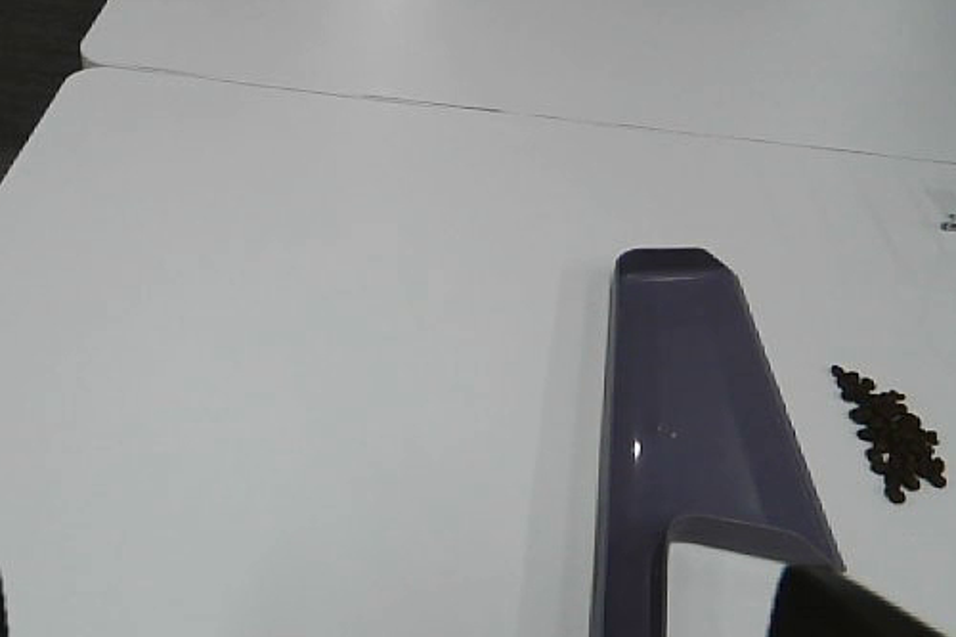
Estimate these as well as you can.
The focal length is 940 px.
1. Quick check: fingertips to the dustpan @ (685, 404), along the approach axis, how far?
About 35.3 centimeters, forward only.
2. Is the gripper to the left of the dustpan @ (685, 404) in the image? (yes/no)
Yes.
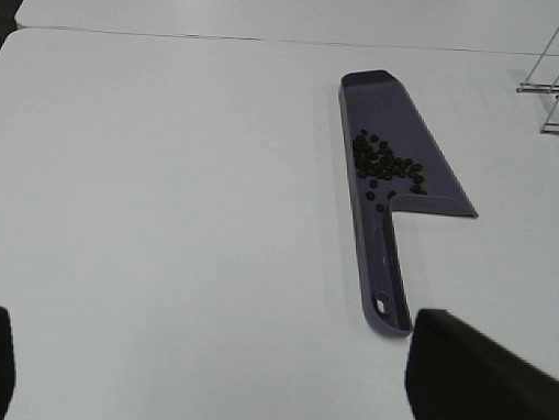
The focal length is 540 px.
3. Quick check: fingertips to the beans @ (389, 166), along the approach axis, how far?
About 39.2 centimeters, forward only.
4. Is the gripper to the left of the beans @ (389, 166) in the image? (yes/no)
Yes.
